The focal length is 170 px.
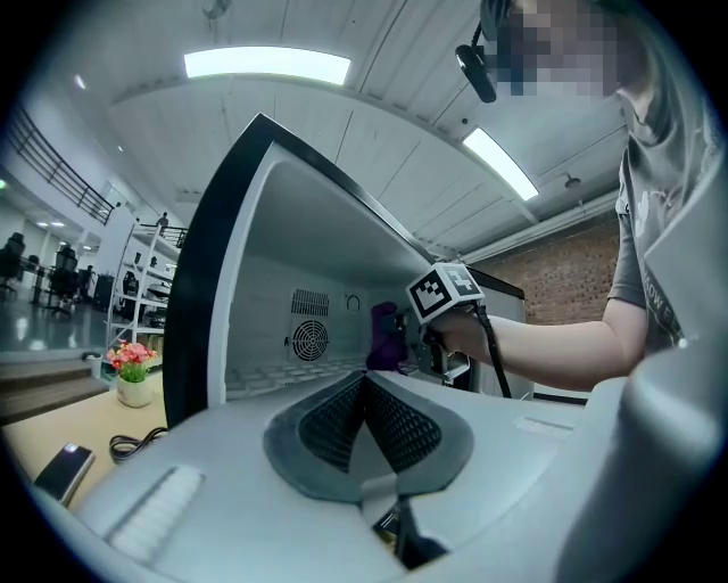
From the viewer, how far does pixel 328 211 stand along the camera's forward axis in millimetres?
158

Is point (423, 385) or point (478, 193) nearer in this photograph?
point (423, 385)

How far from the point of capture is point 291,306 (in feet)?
1.013

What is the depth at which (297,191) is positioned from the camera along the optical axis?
128 millimetres

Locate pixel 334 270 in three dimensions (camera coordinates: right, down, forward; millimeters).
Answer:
(-55, -37, 337)

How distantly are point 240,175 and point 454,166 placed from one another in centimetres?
228.7

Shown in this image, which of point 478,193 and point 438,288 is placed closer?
point 438,288

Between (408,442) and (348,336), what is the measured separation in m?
0.347

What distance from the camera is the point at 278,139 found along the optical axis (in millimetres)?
93

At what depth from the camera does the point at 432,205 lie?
2.294m

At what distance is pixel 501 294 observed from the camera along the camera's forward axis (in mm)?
403

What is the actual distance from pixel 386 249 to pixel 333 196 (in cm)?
11.9

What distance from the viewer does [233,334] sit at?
22.7 centimetres

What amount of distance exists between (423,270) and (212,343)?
1.044ft

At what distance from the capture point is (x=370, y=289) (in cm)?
45.8

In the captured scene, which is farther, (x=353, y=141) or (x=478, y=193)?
(x=478, y=193)

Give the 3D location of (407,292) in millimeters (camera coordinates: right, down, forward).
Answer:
(69, 4, 257)

